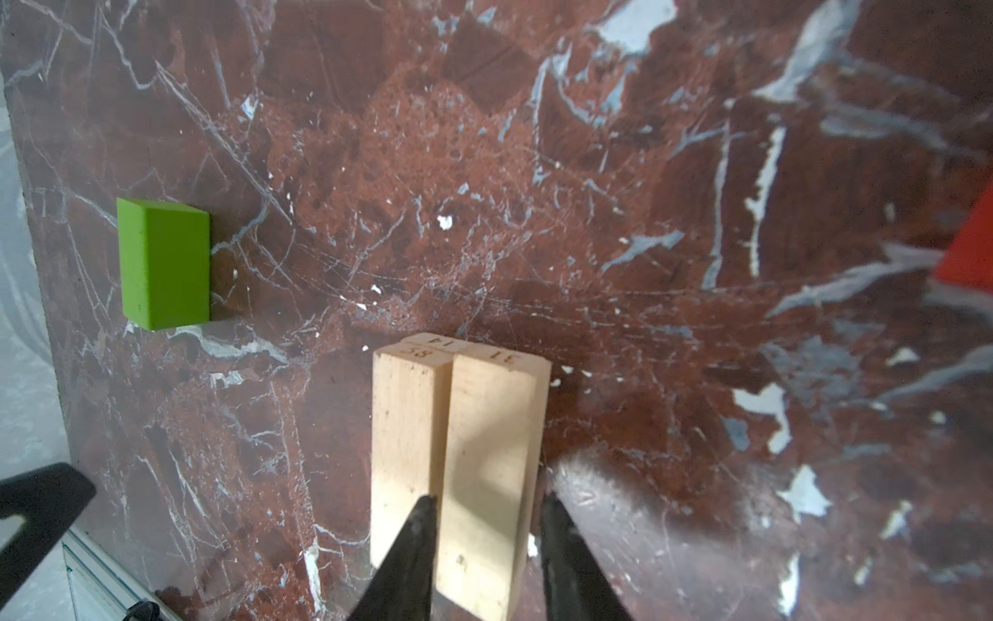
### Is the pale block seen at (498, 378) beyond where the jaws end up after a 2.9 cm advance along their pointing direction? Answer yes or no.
No.

